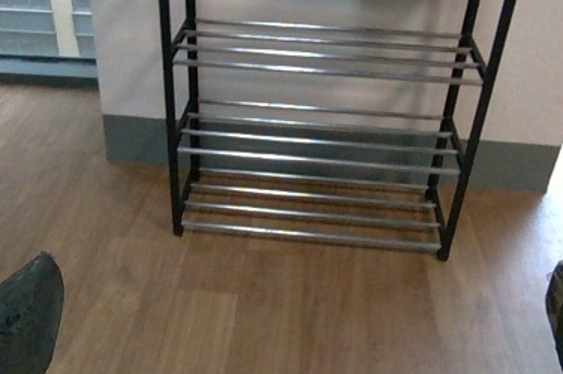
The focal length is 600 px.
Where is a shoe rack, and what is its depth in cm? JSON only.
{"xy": [265, 168], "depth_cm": 114.1}
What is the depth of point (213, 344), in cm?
83.9
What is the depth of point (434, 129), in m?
1.09
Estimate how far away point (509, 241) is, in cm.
101.4
